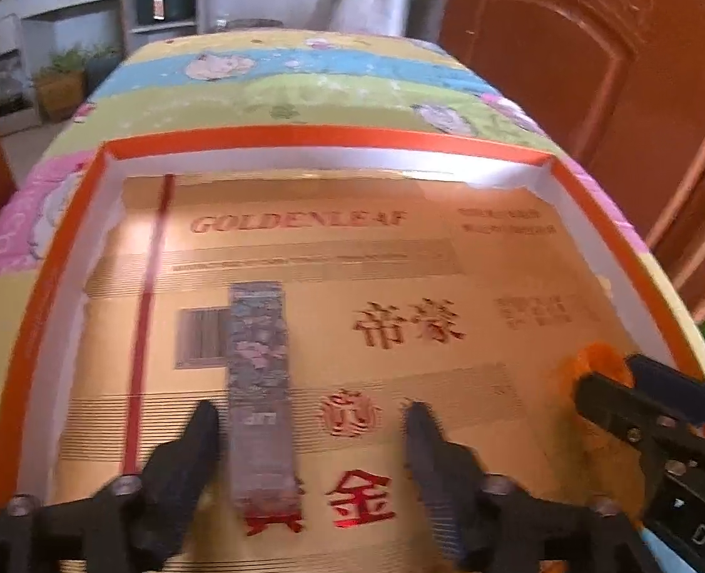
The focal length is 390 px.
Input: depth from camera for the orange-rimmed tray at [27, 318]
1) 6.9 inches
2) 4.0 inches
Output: 2) 4.0 inches
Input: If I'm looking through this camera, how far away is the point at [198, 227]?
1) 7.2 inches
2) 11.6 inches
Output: 1) 7.2 inches
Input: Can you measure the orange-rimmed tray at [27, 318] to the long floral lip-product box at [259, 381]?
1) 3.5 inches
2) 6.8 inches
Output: 1) 3.5 inches
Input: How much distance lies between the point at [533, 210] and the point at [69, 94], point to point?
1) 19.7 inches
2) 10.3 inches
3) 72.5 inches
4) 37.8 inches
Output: 3) 72.5 inches
